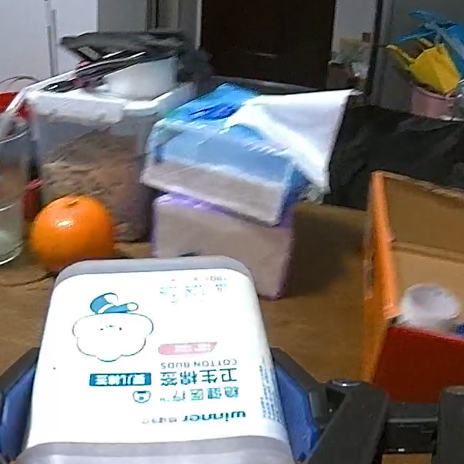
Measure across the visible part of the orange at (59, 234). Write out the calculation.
Actual span ≈ 6.5 cm
Edges: (29, 242), (113, 220)
Span in the image = √((113 - 29)² + (242 - 220)²) = 87 px
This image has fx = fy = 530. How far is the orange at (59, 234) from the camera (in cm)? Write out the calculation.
Distance from the camera = focal length · actual span / span in the image = 530 · 6.5 / 87 = 39.6 cm
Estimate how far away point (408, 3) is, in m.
2.421
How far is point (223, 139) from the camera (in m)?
0.342
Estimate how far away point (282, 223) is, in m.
0.355
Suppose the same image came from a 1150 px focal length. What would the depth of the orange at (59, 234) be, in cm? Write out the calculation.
Distance from the camera = focal length · actual span / span in the image = 1150 · 6.5 / 87 = 85.9 cm
